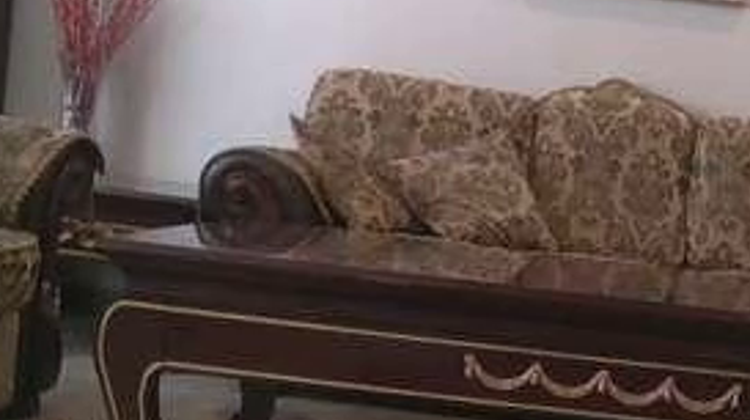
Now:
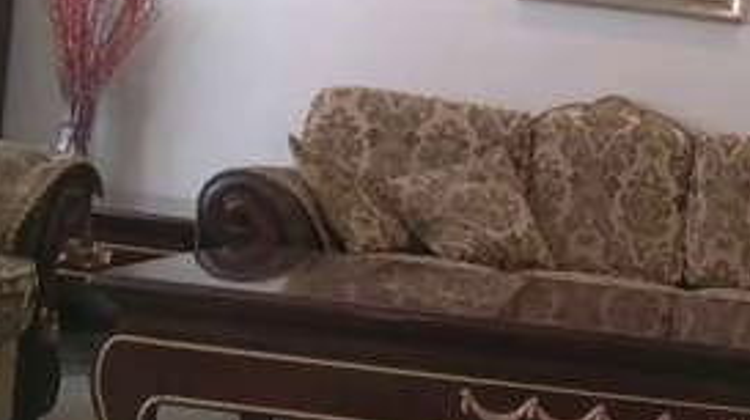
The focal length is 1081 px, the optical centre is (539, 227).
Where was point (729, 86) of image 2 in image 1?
[731, 70]
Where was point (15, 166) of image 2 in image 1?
[17, 139]
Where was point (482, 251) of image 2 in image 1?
[484, 231]
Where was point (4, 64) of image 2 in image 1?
[5, 48]
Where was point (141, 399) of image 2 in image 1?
[145, 362]
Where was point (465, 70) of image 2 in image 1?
[467, 53]
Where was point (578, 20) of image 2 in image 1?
[579, 4]
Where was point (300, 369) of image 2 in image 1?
[303, 334]
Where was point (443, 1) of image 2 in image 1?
out of view
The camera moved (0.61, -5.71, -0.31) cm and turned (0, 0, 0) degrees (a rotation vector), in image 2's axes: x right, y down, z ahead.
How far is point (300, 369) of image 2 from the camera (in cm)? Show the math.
In image 1: (303, 334)
Lens distortion: small
Corrected for the turn = (303, 334) rotated by (0, 0, 0) degrees = (303, 334)
Parallax in y = 334 − 369 = -35 px
Pixels from centre = 334 − 227 = 107 px
Depth = (focal length × move down − pixels from centre × move ahead) ÷ parallax = (1081 × (-5.71) − 107 × (-0.31)) ÷ (-35) = (-6172.51 − (-33.17)) ÷ (-35) = -6139.34 ÷ (-35) = 175.4 cm
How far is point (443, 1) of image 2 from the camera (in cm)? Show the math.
In image 1: out of view, so can't triangulate
Depth by eye ≈ 380.4 cm
